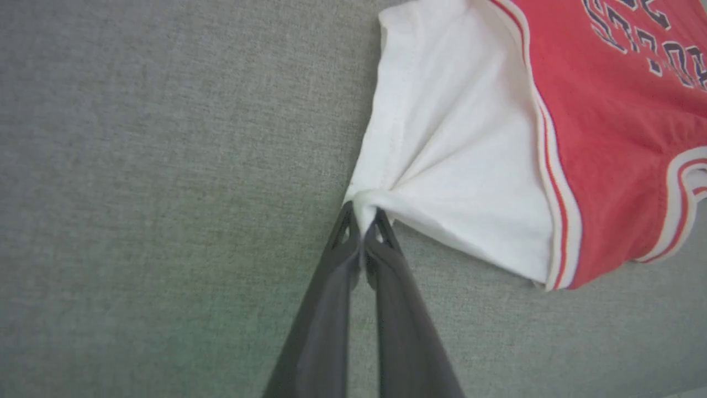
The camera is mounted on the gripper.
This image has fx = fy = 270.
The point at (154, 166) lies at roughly 96 mm from the camera.
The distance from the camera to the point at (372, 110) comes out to 121 mm.
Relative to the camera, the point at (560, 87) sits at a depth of 138 mm.
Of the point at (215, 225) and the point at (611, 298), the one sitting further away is the point at (611, 298).
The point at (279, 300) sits 101 mm from the camera.
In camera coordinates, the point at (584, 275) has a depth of 135 mm.
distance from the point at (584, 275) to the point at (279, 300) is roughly 151 mm
